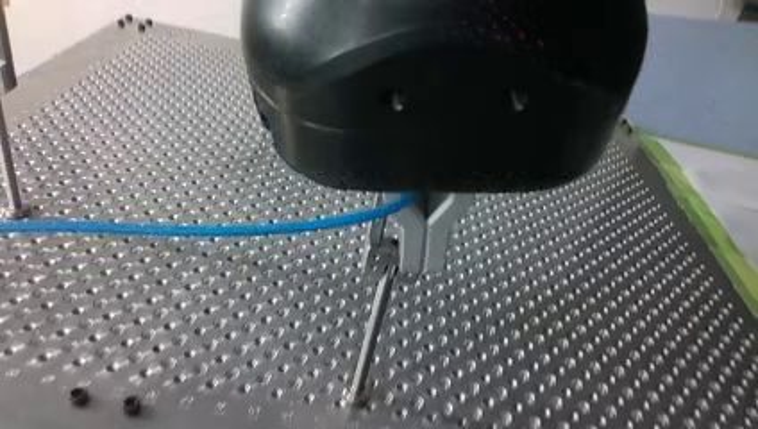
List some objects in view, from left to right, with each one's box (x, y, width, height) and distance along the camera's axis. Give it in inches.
- metal post: [0, 100, 30, 118], 16.7 in
- metal post: [0, 5, 18, 88], 14.3 in
- black screw: [70, 388, 19, 20], 12.1 in
- black screw: [123, 395, 18, 21], 12.3 in
- metal post: [347, 266, 52, 138], 12.1 in

